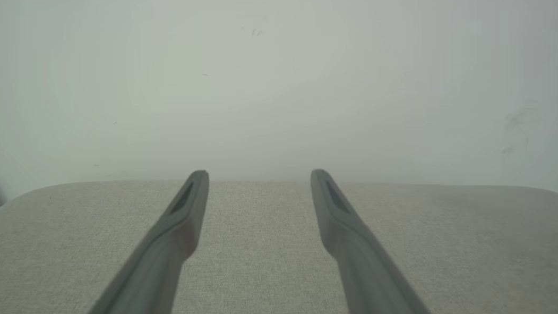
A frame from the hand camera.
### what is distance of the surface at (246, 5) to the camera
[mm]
Roughly 521 mm.

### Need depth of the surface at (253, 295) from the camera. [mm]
Estimated at 250 mm.

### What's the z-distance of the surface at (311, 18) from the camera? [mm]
It's about 546 mm away.

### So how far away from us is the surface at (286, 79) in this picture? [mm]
Depth: 593 mm.

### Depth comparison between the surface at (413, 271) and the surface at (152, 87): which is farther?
It's the surface at (152, 87).

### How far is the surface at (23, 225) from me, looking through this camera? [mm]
Depth: 317 mm.

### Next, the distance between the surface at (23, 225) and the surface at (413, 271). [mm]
Around 490 mm.

